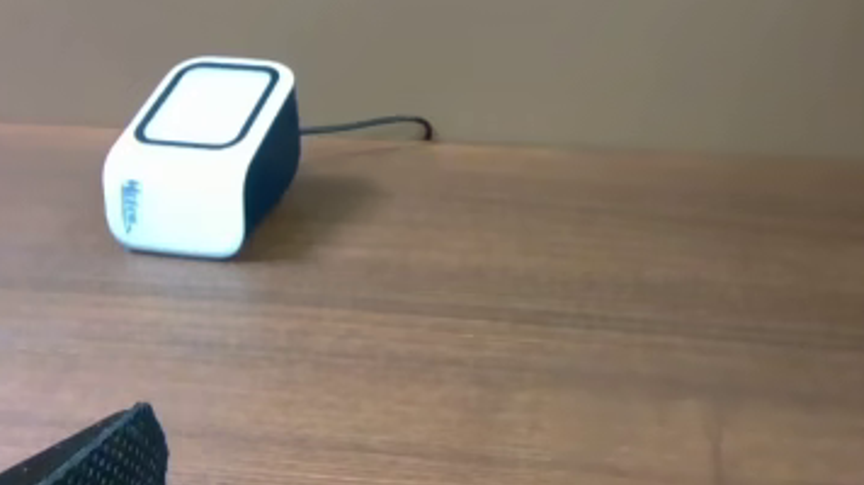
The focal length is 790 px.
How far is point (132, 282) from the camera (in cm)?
44.8
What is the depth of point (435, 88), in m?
0.62
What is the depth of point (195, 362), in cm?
38.8
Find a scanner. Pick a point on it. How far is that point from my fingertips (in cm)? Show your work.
Where the fingertips would meet: at (542, 451), depth ~ 9.5 cm
Scanner: at (205, 158), depth ~ 46.0 cm
Ahead = object depth - fingertip depth = 46.0 - 9.5 = 36.5 cm
Right of the fingertips ~ -19.8 cm
Down from the fingertips ~ -3.7 cm
Straight-line distance = sqrt(ahead**2 + right**2 + down**2) = sqrt(36.5**2 + (-19.8)**2 + (-3.7)**2) = 41.7 cm
